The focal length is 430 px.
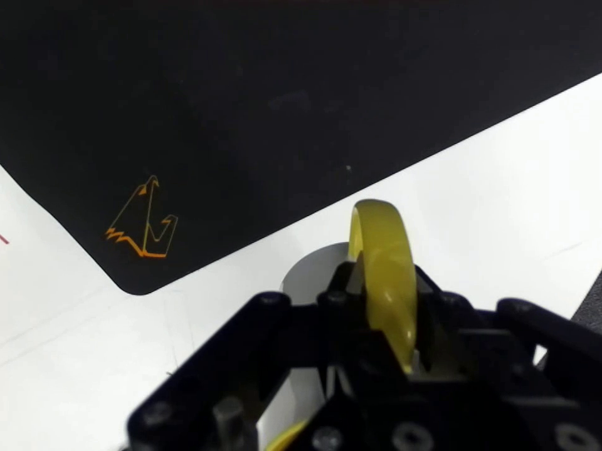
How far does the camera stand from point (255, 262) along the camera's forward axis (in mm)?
328

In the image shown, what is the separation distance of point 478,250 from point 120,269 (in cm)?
27.4

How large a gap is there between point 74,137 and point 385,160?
20.5cm

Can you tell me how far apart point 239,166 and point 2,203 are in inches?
6.74

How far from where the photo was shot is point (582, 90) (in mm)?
274

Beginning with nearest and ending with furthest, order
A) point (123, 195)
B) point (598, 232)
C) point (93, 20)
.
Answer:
1. point (93, 20)
2. point (123, 195)
3. point (598, 232)

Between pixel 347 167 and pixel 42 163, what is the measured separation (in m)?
0.204

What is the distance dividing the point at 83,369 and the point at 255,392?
339 mm

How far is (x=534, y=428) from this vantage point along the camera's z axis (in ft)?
0.236

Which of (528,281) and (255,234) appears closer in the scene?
(255,234)

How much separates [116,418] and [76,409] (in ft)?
0.121

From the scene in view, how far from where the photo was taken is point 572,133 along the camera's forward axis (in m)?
0.287

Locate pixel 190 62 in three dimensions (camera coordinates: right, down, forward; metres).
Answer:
(-0.066, -0.098, 0.256)

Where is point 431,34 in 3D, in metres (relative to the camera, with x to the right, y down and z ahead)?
(0.077, -0.113, 0.255)

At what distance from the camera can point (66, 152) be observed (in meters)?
0.281

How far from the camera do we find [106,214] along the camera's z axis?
30.3 cm

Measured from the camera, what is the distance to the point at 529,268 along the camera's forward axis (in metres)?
0.338

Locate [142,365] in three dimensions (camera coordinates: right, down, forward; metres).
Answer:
(-0.140, 0.124, 0.376)

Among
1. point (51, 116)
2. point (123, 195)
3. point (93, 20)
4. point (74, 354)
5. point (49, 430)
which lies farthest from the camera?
point (49, 430)

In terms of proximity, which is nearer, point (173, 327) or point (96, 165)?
point (96, 165)

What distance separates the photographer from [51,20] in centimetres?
24.3

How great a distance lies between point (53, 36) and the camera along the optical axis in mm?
247
